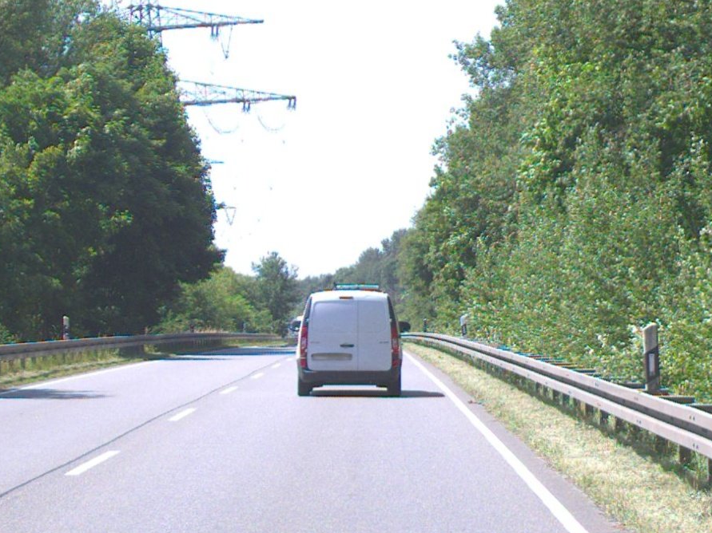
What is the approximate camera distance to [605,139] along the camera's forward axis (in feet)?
186

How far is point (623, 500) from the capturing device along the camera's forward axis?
20.3 m

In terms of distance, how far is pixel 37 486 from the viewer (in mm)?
21912

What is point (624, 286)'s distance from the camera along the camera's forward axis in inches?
1839

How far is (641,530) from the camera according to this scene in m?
18.1

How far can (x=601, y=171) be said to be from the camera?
169 feet

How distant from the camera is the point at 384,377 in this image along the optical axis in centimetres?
4450

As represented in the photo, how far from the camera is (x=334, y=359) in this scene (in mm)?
44537

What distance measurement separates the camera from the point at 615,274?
4693cm
